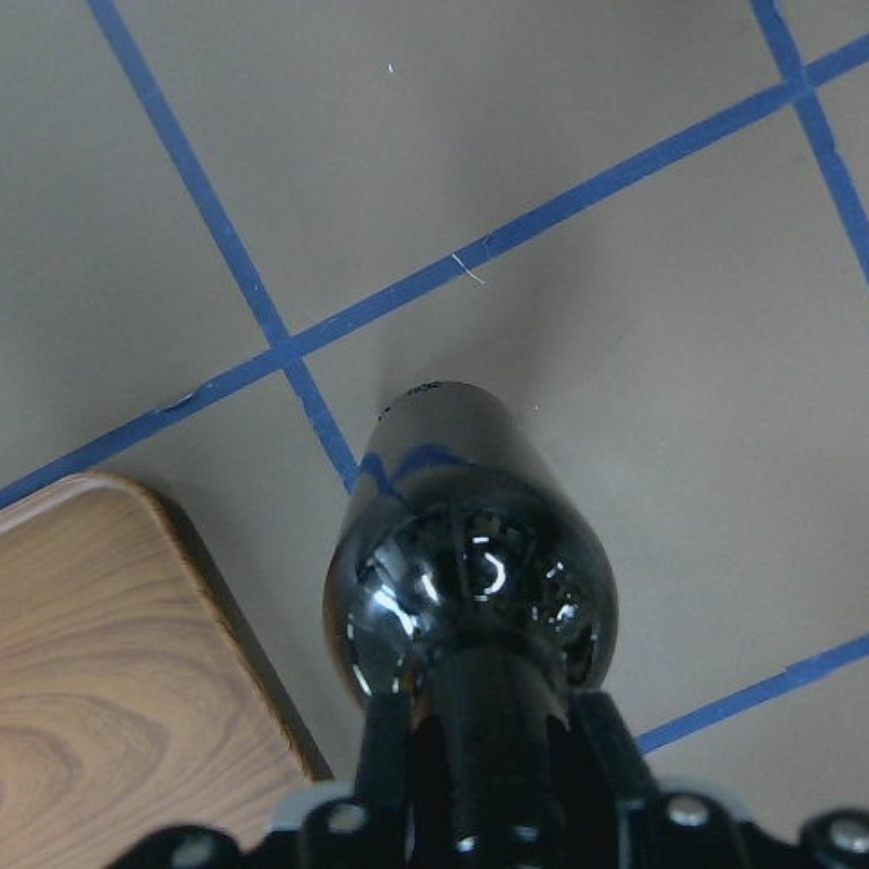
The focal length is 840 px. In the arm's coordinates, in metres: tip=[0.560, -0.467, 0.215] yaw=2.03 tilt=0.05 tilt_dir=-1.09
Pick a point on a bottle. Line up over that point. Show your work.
Bottle: pixel (471, 578)
Spot straight below the gripper: (480, 506)
Gap right in the image ≈ -0.003 m
Gap up in the image ≈ 0.025 m (measured parallel to the ground, though from here the point appears below the landing spot)
Image right, in the arm's axes = (cos(yaw), sin(yaw)) = (cos(2.03), sin(2.03)) = (-0.443, 0.896)
Image up, in the arm's axes = (-sin(yaw), cos(yaw)) = (-0.896, -0.443)
Move = gap right * image right + gap up * image up = -0.003 * (-0.443, 0.896) + 0.025 * (-0.896, -0.443) = (-0.021, -0.014) m
Goal = tip + move = (0.560, -0.467) + (-0.021, -0.014) = (0.539, -0.481) m
Distance to move = sqrt((-0.021)^2 + (-0.014)^2) = 0.025 m
Lined up to begin with (within 0.02 m)? 0.025 >= 0.02, so no
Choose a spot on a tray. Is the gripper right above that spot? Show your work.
Tray: pixel (24, 670)
Spot straight below the gripper: (480, 506)
Gap right in the image ≈ -0.220 m
Gap up in the image ≈ -0.079 m
Image right, in the arm's axes = (cos(yaw), sin(yaw)) = (cos(2.03), sin(2.03)) = (-0.443, 0.896)
Image up, in the arm's axes = (-sin(yaw), cos(yaw)) = (-0.896, -0.443)
Move = gap right * image right + gap up * image up = -0.220 * (-0.443, 0.896) + (-0.079) * (-0.896, -0.443) = (0.168, -0.162) m
Goal = tip + move = (0.560, -0.467) + (0.168, -0.162) = (0.728, -0.629) m
Distance to move = sqrt(0.168^2 + (-0.162)^2) = 0.233 m
Lined up (within 0.02 m)? 0.233 >= 0.02, so no
